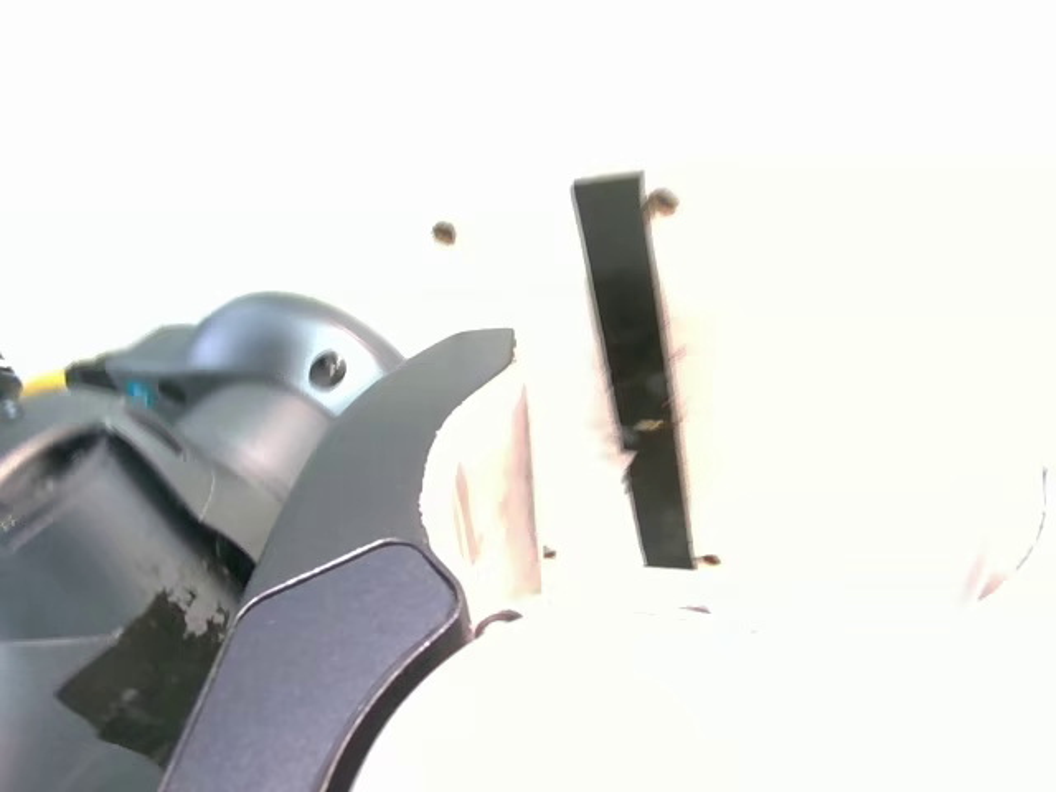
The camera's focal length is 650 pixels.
the thin black strip seen at (614, 231) grasp width: 2 cm.
